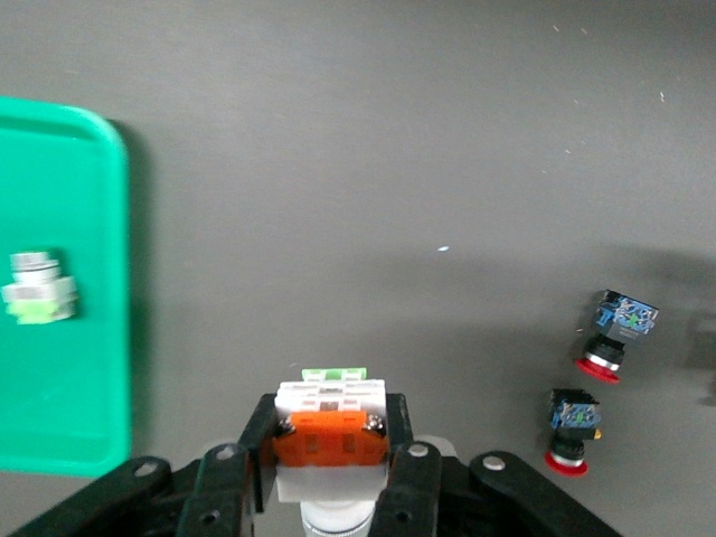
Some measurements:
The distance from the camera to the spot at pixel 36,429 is 42.3 cm.
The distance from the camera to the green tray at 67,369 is 40.6 cm.
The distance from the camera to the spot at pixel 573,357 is 41.1 cm.
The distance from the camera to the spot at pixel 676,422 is 43.0 cm.
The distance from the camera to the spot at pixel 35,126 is 34.3 cm.
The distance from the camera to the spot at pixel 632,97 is 35.1 cm.
